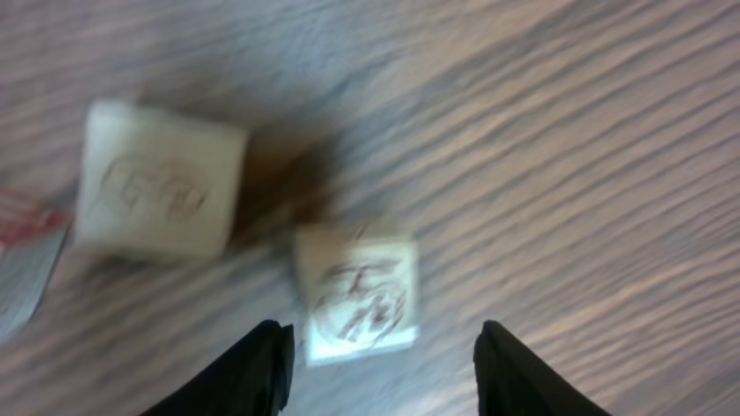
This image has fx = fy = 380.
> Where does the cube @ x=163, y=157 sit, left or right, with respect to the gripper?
left
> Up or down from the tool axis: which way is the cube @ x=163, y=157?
up
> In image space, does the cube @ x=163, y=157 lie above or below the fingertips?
above
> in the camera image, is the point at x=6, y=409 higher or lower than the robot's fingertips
lower
